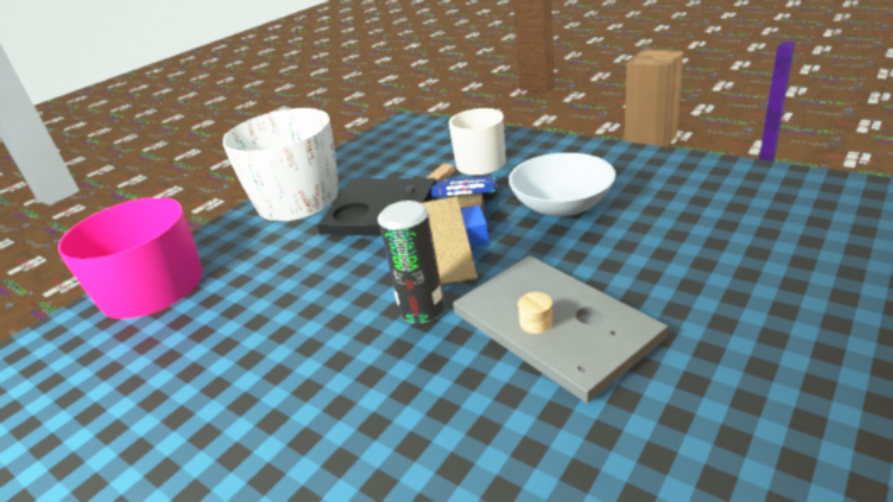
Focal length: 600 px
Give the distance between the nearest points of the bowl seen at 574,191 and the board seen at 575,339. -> 8.8 cm.
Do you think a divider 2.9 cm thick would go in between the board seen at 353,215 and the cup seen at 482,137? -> Yes.
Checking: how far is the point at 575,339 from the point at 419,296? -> 17.2 cm.
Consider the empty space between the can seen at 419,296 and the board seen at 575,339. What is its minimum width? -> 1.2 cm.
